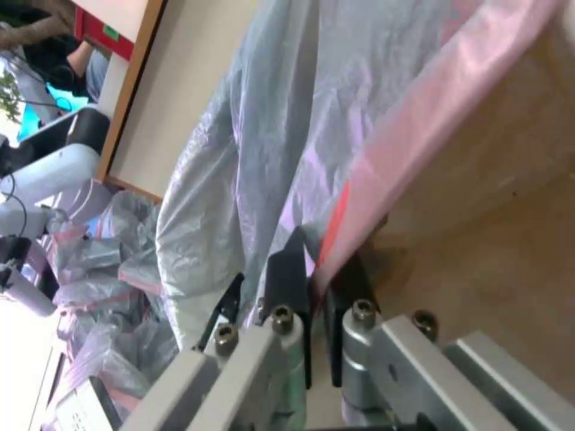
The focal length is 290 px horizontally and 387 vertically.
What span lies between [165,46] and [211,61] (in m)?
0.055

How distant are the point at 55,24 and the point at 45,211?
1.912ft

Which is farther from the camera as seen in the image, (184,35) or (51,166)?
(51,166)

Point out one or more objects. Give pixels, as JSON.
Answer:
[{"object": "pink band", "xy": [383, 149]}]

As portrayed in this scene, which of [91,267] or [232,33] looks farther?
[91,267]

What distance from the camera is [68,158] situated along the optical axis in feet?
3.931

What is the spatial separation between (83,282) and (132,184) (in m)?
0.577

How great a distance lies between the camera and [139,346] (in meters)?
0.773

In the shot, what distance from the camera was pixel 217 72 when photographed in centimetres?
38.3

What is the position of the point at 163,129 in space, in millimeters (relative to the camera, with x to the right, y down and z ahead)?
(-186, -97, 430)

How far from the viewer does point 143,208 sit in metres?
1.137

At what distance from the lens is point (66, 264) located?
94.8 cm

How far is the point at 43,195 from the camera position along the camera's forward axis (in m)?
1.215

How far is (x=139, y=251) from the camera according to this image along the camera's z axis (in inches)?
41.54

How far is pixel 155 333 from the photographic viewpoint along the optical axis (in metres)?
0.805

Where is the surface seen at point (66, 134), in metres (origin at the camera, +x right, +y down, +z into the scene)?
(-0.980, -0.267, 1.259)

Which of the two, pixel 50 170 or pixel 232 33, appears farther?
pixel 50 170

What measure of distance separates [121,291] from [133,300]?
4.3 centimetres
